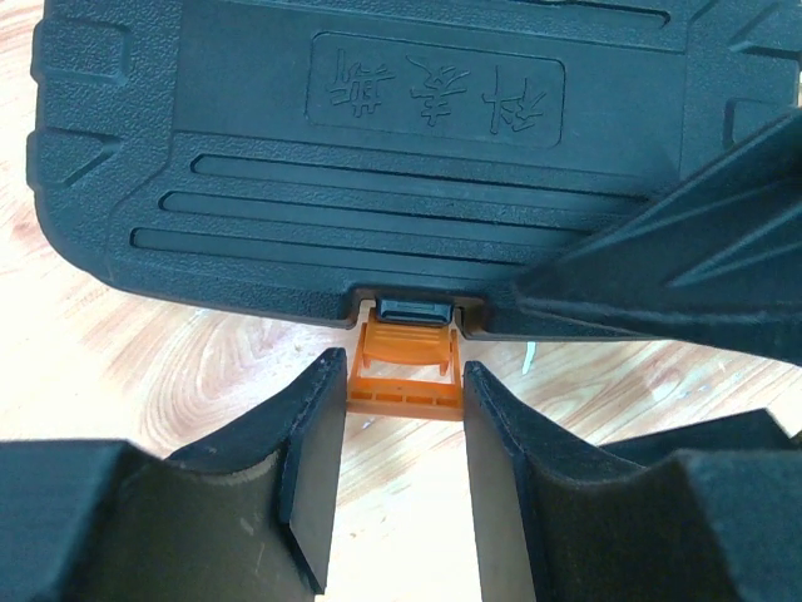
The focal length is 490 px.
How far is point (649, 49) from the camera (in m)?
0.153
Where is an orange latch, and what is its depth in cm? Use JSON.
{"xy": [394, 344], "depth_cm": 15.8}
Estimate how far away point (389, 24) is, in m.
0.149
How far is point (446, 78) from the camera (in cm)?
15.0
